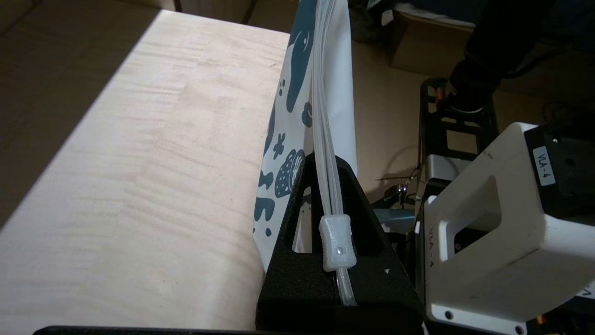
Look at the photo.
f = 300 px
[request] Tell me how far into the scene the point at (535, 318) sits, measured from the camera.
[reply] 410 mm
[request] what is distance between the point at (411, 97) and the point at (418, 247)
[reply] 1109 mm
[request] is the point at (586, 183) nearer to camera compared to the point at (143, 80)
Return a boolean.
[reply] true
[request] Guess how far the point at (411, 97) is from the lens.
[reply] 1441 mm
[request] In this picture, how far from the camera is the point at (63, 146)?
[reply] 284 mm
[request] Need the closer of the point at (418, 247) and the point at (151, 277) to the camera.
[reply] the point at (151, 277)
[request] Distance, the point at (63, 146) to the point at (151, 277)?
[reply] 161 mm
